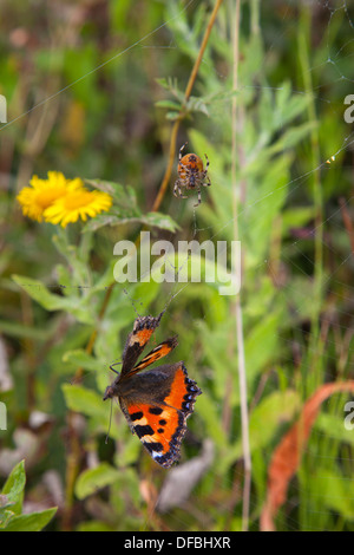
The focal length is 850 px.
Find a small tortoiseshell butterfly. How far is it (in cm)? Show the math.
Pixel: (153, 393)
Edges: (138, 318), (169, 467)
Span in the image = sqrt((169 - 138)^2 + (467 - 318)^2) = 152 px
Physical span: about 4.2 cm
Distance from the camera = focal length * physical span / span in the image = 850 * 4.2 / 152 = 23.5 cm
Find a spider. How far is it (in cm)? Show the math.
Pixel: (191, 175)
Edges: (187, 143), (194, 204)
Span in the image = sqrt((194 - 187)^2 + (204 - 143)^2) = 61 px
Physical span: about 2.0 cm
Distance from the camera = focal length * physical span / span in the image = 850 * 2.0 / 61 = 27.9 cm
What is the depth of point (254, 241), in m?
0.356
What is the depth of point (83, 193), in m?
0.275
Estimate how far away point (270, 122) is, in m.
0.362
